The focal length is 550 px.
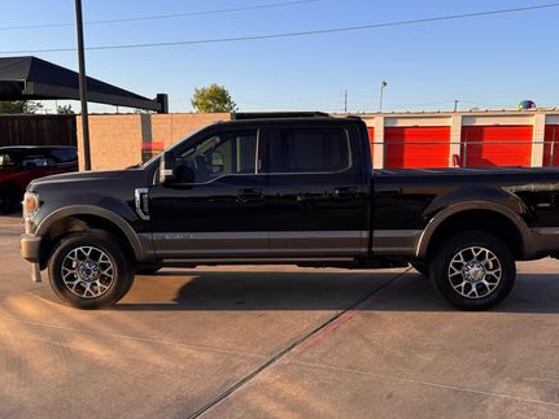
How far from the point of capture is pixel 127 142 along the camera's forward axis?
1767 centimetres

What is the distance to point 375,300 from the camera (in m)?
6.02

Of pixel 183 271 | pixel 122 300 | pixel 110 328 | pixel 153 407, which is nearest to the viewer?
pixel 153 407

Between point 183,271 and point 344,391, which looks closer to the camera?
point 344,391

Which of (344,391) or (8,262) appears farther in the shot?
(8,262)

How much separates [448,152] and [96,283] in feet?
93.5

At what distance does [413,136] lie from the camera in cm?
3315

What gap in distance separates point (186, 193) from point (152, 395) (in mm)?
2429

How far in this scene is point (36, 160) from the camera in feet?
51.4

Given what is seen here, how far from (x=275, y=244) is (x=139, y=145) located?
1285cm

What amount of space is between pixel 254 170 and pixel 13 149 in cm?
1207

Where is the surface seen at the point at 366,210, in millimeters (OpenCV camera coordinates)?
(892, 14, 5607)

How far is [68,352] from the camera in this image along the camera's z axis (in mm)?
4599

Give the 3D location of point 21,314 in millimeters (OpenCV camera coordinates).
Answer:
(-2642, 1080, 5762)

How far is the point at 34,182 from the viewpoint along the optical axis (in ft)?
19.9

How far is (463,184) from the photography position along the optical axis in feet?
18.0

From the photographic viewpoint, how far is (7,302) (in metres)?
6.27

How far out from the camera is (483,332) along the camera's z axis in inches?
191

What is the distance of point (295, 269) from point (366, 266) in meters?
2.10

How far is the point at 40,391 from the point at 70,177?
2.73 metres

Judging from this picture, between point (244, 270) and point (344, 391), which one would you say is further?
point (244, 270)

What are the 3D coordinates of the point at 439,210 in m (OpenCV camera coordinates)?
(1.62, 0.01, 5.50)

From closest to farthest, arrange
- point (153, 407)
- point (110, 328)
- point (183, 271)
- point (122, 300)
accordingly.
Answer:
point (153, 407) < point (110, 328) < point (122, 300) < point (183, 271)
